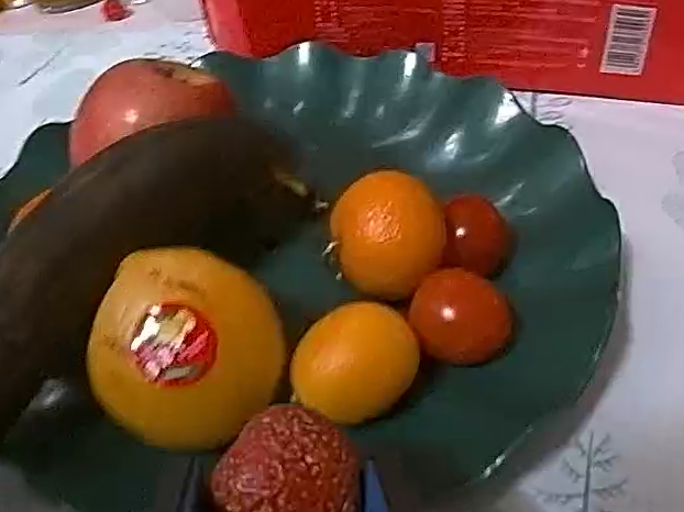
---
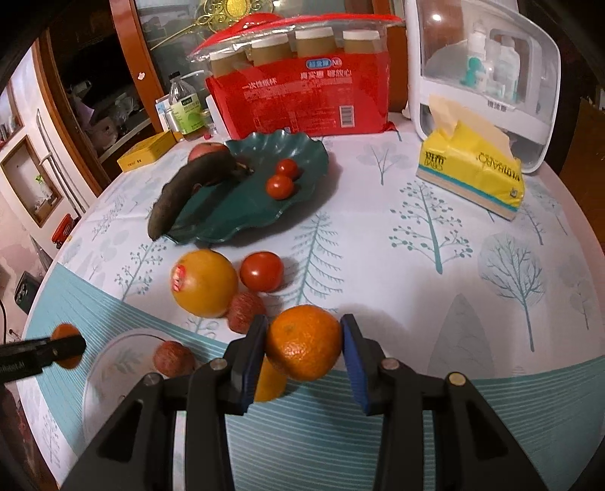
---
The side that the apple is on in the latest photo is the left.
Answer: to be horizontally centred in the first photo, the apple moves right.
